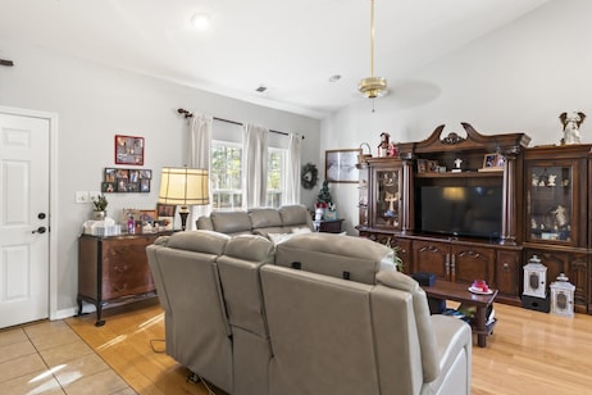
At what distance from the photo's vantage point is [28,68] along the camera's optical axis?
10.5 ft

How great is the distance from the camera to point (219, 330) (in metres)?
2.20

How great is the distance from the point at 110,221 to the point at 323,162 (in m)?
4.26

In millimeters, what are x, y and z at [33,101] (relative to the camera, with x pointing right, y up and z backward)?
(-2540, 924, -3251)

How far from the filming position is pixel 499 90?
5060 millimetres

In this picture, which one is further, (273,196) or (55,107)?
(273,196)

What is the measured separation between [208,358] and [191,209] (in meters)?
2.59

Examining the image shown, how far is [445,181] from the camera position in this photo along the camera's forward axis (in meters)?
5.32

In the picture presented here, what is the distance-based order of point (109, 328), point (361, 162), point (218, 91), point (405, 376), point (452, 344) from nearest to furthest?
point (405, 376) → point (452, 344) → point (109, 328) → point (218, 91) → point (361, 162)

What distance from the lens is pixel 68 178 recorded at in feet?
11.6

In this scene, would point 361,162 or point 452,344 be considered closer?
point 452,344

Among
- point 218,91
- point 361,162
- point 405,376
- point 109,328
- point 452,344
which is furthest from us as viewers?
point 361,162

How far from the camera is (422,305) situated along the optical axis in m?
1.47

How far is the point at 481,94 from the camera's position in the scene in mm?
5192

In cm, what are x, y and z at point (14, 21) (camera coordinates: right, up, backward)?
(-243, 152, -286)

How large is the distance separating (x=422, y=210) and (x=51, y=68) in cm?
492

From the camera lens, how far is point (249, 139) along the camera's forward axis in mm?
5425

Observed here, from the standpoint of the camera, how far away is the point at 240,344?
6.93 ft

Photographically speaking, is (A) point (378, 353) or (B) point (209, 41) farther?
(B) point (209, 41)

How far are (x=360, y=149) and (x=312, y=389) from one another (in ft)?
16.5

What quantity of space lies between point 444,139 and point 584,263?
2.09m

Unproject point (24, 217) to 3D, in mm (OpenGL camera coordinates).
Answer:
(-2629, -193, -3280)

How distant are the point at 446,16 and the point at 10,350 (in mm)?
5572
